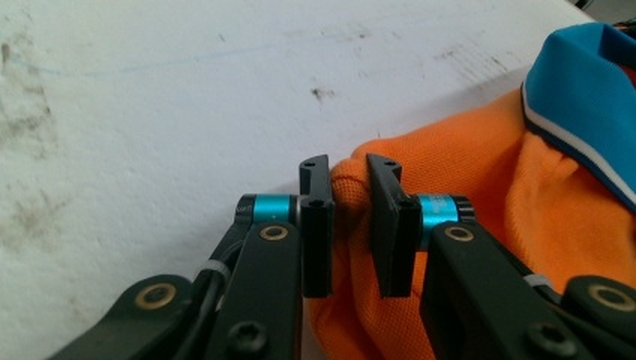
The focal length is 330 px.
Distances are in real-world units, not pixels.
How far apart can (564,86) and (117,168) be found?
0.226 metres

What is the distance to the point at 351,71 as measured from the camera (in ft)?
0.631

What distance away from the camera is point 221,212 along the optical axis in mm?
118

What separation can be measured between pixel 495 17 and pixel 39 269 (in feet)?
1.291

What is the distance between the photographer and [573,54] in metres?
0.188

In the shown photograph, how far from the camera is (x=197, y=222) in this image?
0.113 meters

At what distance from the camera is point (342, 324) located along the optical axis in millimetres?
93

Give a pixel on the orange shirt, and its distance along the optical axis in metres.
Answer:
[348, 186], 0.100 metres

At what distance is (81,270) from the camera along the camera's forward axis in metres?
0.094

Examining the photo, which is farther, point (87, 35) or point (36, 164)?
point (87, 35)

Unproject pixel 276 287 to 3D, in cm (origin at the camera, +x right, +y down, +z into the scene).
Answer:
(-0.7, 1.8, 5.6)

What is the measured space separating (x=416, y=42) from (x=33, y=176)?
0.234 m

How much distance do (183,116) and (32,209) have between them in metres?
0.060

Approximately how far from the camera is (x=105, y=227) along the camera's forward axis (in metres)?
0.102

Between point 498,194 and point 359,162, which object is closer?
point 359,162

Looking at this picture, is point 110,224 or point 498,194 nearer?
point 110,224

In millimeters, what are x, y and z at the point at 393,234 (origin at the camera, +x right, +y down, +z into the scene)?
(19, 14, 81)

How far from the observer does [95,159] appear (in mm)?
113
